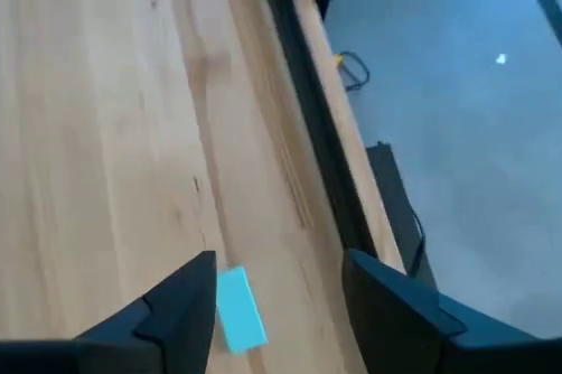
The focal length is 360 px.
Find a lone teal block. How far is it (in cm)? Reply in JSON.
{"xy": [242, 308], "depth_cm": 27.7}
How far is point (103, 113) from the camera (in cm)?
33.4
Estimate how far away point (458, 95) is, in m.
1.321
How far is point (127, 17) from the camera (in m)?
0.361
